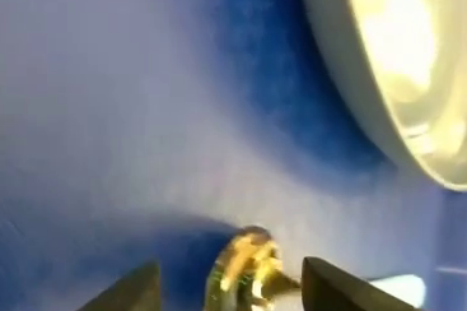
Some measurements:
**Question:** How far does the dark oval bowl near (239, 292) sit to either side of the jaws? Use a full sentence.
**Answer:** The left-right offset of the dark oval bowl with respect to the end effector is 0.5cm to the right.

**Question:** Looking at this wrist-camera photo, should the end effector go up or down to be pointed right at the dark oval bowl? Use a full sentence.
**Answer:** Going by the hand-eye camera, the hand must shift toward the dark oval bowl down.

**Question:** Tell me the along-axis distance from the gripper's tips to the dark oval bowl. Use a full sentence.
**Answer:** Projected onto the approach axis, the distance from the fingertips to the dark oval bowl comes to 1.7cm.

